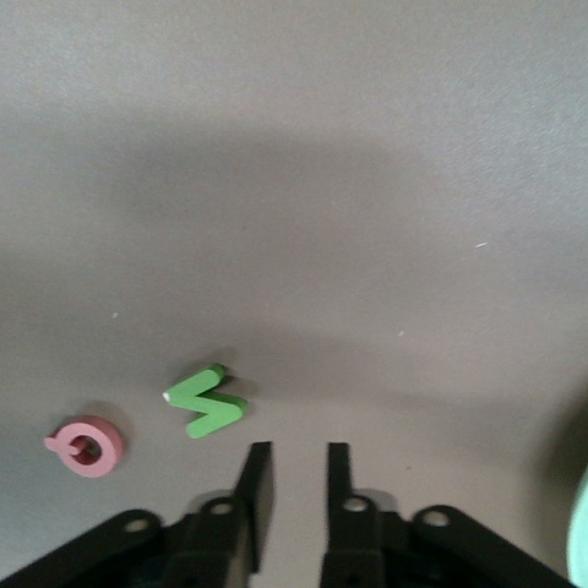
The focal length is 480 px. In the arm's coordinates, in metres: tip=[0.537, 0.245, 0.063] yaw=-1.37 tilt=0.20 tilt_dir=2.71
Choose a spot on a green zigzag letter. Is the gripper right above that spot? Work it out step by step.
Green zigzag letter: at (206, 404)
Spot straight below the gripper: (322, 383)
Gap right in the picture ≈ -0.055 m
Gap up in the picture ≈ -0.009 m
Picture right, in the arm's axes = (cos(yaw), sin(yaw)) = (cos(-1.37), sin(-1.37)) = (0.199, -0.980)
Picture up, in the arm's axes = (-sin(yaw), cos(yaw)) = (0.980, 0.199)
Move = gap right * picture right + gap up * picture up = -0.055 * (0.199, -0.980) + (-0.009) * (0.980, 0.199) = (-0.020, 0.052) m
New position = tip + move = (0.537, 0.245) + (-0.020, 0.052) = (0.517, 0.297) m
Length of the move = sqrt((-0.020)^2 + 0.052^2) = 0.056 m
Lined up (within 0.02 m)? 0.056 >= 0.02, so no
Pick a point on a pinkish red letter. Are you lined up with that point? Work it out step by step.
Pinkish red letter: at (87, 446)
Spot straight below the gripper: (322, 383)
Gap right in the picture ≈ -0.127 m
Gap up in the picture ≈ -0.043 m
Picture right, in the arm's axes = (cos(yaw), sin(yaw)) = (cos(-1.37), sin(-1.37)) = (0.199, -0.980)
Picture up, in the arm's axes = (-sin(yaw), cos(yaw)) = (0.980, 0.199)
Move = gap right * picture right + gap up * picture up = -0.127 * (0.199, -0.980) + (-0.043) * (0.980, 0.199) = (-0.067, 0.116) m
New position = tip + move = (0.537, 0.245) + (-0.067, 0.116) = (0.470, 0.361) m
Length of the move = sqrt((-0.067)^2 + 0.116^2) = 0.134 m
Lined up (within 0.02 m)? 0.134 >= 0.02, so no
